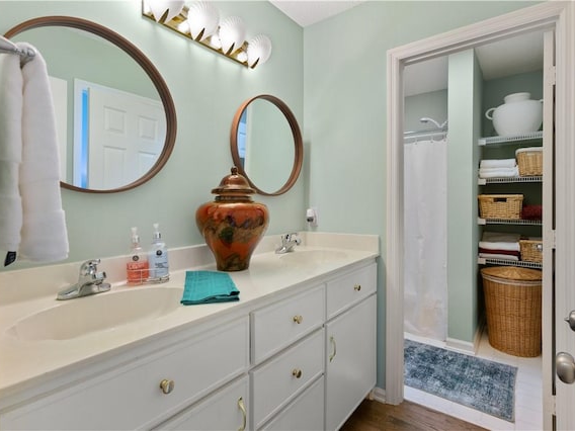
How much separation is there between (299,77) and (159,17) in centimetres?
105

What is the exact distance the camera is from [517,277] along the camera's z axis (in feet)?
7.54

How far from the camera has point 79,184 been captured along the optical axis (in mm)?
1095

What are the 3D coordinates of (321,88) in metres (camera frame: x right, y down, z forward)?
(0.23, -0.87, 2.07)

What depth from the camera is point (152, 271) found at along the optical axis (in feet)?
3.87

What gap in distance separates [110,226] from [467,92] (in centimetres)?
264

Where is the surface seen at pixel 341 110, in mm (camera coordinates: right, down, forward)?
(357, -685, 1975)

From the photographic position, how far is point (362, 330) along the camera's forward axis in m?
1.64

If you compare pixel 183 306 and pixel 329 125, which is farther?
pixel 329 125

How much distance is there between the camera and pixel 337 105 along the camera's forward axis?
6.54ft

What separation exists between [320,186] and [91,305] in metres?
1.47

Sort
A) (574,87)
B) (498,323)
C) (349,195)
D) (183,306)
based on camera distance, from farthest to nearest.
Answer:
(498,323)
(349,195)
(574,87)
(183,306)

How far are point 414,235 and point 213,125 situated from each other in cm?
198

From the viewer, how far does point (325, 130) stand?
2.06 m

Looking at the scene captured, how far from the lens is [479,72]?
8.77 ft

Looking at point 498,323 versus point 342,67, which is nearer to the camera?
point 342,67

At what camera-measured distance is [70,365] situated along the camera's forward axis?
0.58 m

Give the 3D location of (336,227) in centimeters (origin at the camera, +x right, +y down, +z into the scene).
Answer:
(33, 8, 200)

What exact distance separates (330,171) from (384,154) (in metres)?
0.38

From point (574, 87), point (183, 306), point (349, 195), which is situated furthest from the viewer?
point (349, 195)

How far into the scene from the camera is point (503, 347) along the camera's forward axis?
231cm

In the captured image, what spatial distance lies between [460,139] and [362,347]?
1838 mm
